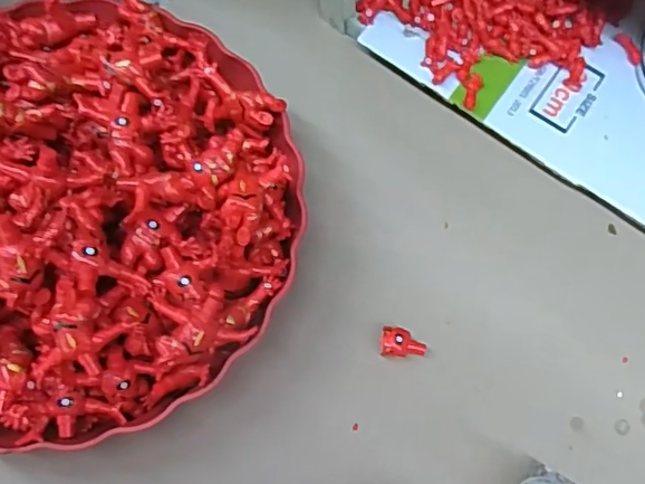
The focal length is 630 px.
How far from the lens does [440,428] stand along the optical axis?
1.101 ft

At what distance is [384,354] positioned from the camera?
0.351 metres

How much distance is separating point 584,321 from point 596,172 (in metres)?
0.092

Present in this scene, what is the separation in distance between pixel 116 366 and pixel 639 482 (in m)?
0.283

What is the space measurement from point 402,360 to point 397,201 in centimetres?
9.8

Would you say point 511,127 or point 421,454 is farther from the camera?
point 511,127

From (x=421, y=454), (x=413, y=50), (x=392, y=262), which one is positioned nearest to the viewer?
(x=421, y=454)

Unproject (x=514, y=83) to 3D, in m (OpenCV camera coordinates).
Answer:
(0.122, -0.097, 0.403)

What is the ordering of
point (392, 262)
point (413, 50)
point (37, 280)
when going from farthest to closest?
point (413, 50), point (392, 262), point (37, 280)

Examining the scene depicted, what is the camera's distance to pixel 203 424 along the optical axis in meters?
0.342

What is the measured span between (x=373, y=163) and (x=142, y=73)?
134mm

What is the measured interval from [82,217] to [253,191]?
0.254 ft

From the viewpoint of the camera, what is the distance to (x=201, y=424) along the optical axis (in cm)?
34.2

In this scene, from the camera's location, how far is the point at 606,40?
0.409 m

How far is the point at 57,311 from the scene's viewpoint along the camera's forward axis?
29.1 cm

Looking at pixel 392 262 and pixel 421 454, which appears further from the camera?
pixel 392 262

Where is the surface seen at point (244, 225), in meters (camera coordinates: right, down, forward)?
(-0.036, -0.006, 0.318)

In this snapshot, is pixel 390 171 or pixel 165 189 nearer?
pixel 165 189

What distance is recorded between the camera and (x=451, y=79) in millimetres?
402

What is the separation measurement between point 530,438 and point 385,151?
0.631ft

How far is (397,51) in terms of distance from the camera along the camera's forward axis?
41.8 centimetres

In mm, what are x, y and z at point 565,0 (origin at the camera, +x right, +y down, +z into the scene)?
(155, -150, 413)

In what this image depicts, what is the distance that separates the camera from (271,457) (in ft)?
1.097
